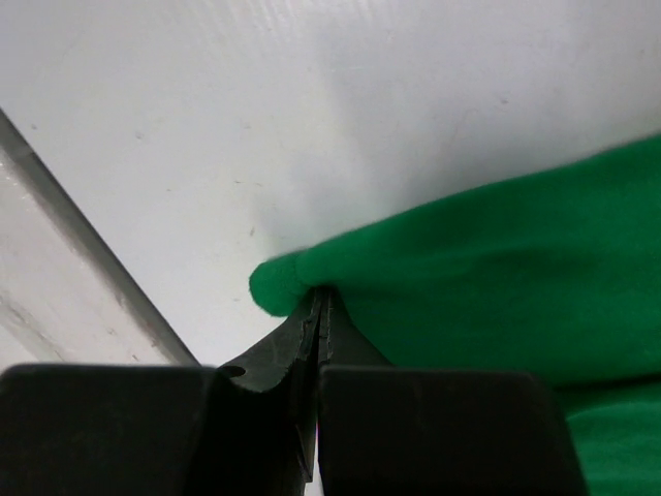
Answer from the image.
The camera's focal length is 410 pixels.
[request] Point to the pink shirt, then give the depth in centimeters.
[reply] There isn't a pink shirt in this view.
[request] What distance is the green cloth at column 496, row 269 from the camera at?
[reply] 12 cm.
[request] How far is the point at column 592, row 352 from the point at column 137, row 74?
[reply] 16 cm.
